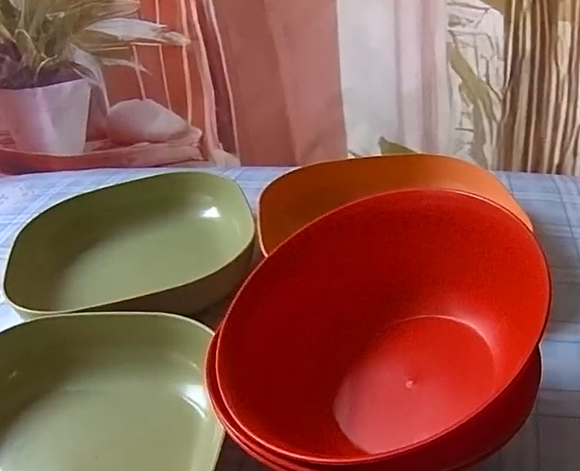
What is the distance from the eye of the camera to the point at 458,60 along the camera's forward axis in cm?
51.7

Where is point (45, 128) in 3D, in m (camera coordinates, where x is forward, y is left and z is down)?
(0.668, 0.276, -0.131)

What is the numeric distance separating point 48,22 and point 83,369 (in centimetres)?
45.6

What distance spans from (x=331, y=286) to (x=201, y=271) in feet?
0.431

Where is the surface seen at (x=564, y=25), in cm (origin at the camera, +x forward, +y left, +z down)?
(47.0, -22.9, -18.8)

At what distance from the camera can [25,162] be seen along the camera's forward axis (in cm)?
70.6

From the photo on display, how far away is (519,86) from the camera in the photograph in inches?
20.15

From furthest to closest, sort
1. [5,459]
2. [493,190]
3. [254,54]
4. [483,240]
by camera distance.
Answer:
[254,54] → [493,190] → [5,459] → [483,240]

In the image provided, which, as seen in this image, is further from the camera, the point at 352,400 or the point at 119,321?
the point at 119,321

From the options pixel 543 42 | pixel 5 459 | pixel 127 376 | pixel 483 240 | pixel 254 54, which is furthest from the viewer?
pixel 254 54

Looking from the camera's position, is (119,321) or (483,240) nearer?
(483,240)

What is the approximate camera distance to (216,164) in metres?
0.650

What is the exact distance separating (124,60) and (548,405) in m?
0.519

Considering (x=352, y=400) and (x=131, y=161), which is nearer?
(x=352, y=400)

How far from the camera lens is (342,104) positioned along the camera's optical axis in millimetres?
576

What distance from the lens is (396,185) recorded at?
0.411 meters

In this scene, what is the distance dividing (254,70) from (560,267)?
35.5 centimetres

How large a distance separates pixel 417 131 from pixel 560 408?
36.2 centimetres

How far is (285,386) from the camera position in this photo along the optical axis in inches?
9.47

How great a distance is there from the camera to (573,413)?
0.245 m

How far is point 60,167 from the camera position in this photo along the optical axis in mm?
685

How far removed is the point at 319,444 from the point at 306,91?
0.419 m

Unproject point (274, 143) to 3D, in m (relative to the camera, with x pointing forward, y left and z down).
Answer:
(0.622, 0.015, -0.093)
